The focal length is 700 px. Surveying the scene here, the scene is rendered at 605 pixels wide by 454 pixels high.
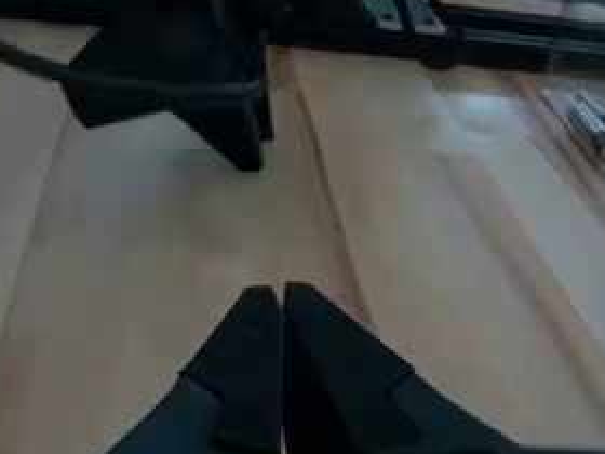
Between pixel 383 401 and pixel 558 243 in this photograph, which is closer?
pixel 383 401

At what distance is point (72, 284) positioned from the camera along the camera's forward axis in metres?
0.262

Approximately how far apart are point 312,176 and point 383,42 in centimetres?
18.1

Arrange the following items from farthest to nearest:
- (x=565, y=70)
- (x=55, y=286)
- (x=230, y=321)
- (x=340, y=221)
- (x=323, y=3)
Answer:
(x=565, y=70), (x=323, y=3), (x=340, y=221), (x=55, y=286), (x=230, y=321)

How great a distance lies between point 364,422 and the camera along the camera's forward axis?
6.7 cm

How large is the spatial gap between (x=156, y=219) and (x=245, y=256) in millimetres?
43

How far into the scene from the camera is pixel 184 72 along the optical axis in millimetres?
246

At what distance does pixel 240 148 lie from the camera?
0.337 metres

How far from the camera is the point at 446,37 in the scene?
502 mm

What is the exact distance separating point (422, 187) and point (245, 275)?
0.125 m

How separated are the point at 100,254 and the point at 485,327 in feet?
0.512

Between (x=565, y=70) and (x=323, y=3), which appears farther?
(x=565, y=70)

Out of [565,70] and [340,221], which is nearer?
[340,221]

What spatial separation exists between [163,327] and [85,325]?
2.8cm

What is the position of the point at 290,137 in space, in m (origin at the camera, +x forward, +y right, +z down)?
(0.387, -0.008, -0.049)

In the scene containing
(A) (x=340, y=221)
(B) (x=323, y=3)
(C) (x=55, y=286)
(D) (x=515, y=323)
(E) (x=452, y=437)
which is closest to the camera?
(E) (x=452, y=437)

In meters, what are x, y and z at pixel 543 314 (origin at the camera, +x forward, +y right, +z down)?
(0.308, 0.097, 0.035)

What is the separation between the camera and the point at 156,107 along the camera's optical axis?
10.18 inches

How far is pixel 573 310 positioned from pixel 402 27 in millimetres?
257

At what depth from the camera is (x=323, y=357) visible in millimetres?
81

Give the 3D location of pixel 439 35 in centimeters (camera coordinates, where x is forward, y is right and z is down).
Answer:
(50.1, 9.3, -13.3)

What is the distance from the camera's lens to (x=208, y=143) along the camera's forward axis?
33.9cm

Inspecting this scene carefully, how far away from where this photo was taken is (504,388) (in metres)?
0.269
